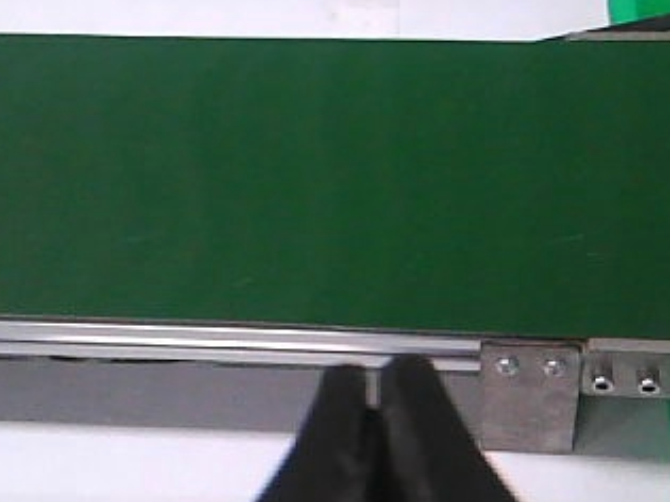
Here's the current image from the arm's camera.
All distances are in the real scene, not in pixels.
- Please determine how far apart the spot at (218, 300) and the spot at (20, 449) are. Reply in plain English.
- I'd say 4.3 inches.
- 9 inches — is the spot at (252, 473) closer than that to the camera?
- No.
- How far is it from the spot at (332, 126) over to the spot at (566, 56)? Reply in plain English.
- Best guess: 4.0 inches.
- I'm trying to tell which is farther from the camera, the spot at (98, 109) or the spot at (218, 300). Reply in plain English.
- That would be the spot at (98, 109).
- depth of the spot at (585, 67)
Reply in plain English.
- I'd estimate 16.3 inches.
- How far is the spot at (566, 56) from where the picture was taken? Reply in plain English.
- 16.5 inches.
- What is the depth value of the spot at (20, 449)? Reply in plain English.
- 16.1 inches or so.
